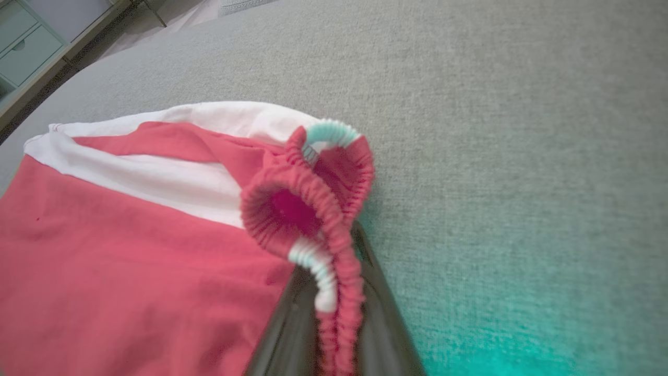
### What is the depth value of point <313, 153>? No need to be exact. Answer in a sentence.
That's 10 centimeters.

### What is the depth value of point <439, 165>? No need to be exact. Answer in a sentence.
That's 10 centimeters.

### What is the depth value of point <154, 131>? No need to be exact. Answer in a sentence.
That's 15 centimeters.

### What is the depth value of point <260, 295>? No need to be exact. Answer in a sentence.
That's 9 centimeters.

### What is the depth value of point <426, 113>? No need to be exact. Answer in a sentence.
That's 12 centimeters.

